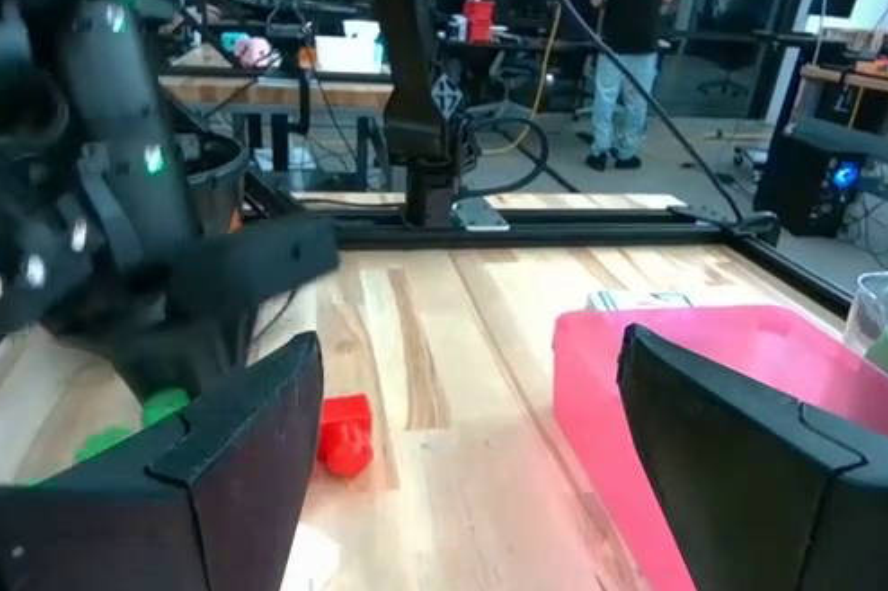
The along-axis distance from the fingertips to the pink tray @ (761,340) works out to 280 millimetres.
The TCP must translate sideways to align with the pink tray, by 231 millimetres to the right.
